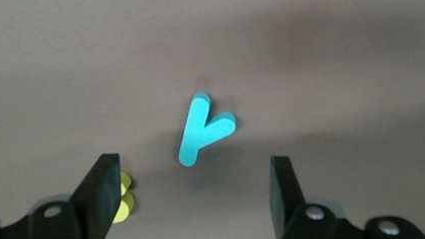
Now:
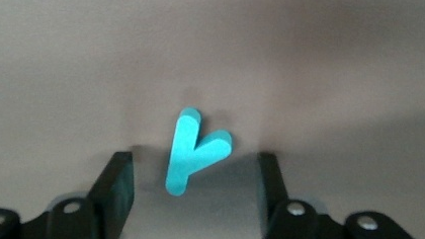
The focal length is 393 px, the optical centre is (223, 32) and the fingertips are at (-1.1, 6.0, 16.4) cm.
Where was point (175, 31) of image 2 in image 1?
[192, 28]
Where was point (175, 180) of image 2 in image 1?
[187, 153]
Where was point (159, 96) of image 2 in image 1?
[175, 82]
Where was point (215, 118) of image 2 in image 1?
[222, 102]
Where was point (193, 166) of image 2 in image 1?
[203, 141]
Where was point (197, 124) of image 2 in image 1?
[208, 105]
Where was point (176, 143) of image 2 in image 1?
[189, 121]
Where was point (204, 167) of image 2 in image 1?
[213, 142]
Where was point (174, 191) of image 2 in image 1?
[186, 162]
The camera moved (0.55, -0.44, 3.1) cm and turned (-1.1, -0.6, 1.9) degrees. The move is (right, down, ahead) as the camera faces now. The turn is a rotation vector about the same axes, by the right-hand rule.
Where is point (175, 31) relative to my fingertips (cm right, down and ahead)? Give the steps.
In image 1: (192, 28)
Lens distortion: small
Corrected for the turn = (192, 28) rotated by (1.1, 0.6, -1.9) degrees = (196, 21)
Disparity in x = 196 - 175 = 21 px
Pixels from centre = 196 - 223 = -27 px
Depth = (focal length * move right - pixels from centre * move ahead) / disparity = (393 * 0.55 - (-27) * 3.1) / 21 = (216.15 - (-83.7)) / 21 = 299.85 / 21 = 14.3 cm
Right of the camera = (x - centre x) * depth / focal length = (175 - 223) * 14.3 / 393 = -1.7 cm
Down from the camera = (y - centre y) * depth / focal length = (31 - 32) * 14.3 / 393 = 0.0 cm
From the fingertips = (right, down, depth) - fingertips = (-1.7, 0.0, 14.3) - (-1.1, 6.0, 16.4) = (-0.6, -6.0, -2.1) cm
Would the fingertips close on that exact spot? no
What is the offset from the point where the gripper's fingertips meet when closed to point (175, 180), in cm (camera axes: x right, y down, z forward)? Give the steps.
In image 1: (187, 153)
Lens distortion: small
Corrected for the turn = (187, 153) rotated by (1.1, 0.6, -1.9) degrees = (195, 146)
Disparity in y = 146 - 180 = -34 px
Pixels from centre = 146 - 32 = 114 px
Depth = (focal length * move down - pixels from centre * move ahead) / disparity = (393 * (-0.44) - 114 * 3.1) / (-34) = (-172.92 - 353.4) / (-34) = -526.32 / (-34) = 15.5 cm
Right of the camera = (x - centre x) * depth / focal length = (175 - 223) * 15.5 / 393 = -1.9 cm
Down from the camera = (y - centre y) * depth / focal length = (180 - 32) * 15.5 / 393 = 5.8 cm
From the fingertips = (right, down, depth) - fingertips = (-1.9, 5.8, 15.5) - (-1.1, 6.0, 16.4) = (-0.8, -0.2, -0.9) cm
Would the fingertips close on that exact spot? yes
